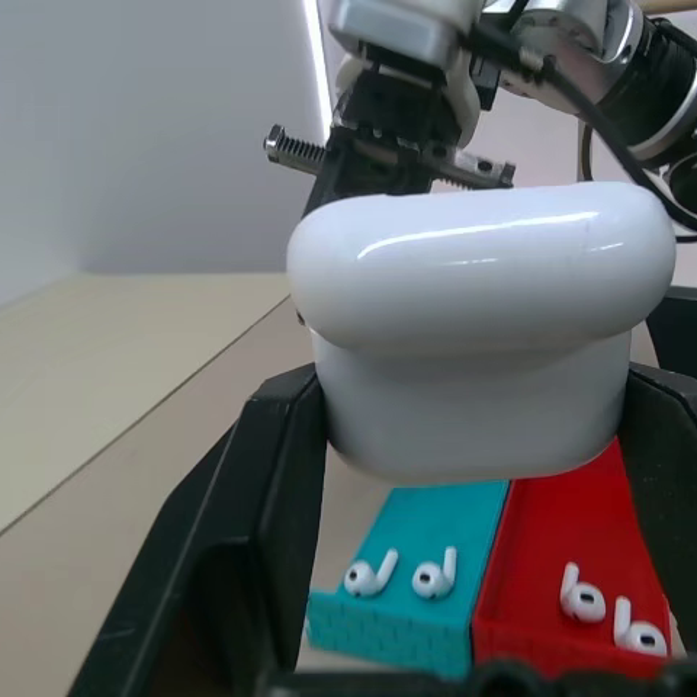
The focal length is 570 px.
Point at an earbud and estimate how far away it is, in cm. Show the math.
Pixel: (434, 581)
Opposite edges: (416, 590), (455, 565)
Apparent size = sqrt((455 - 416)**2 + (590 - 565)**2) = 46 px
Actual size ~ 2.1 cm
Distance = focal length * actual size / apparent size = 570 * 2.1 / 46 = 26.0 cm
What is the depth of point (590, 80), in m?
0.29
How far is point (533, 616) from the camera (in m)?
0.24
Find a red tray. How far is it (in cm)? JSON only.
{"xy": [514, 601], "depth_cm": 24.4}
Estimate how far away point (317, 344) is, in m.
0.09
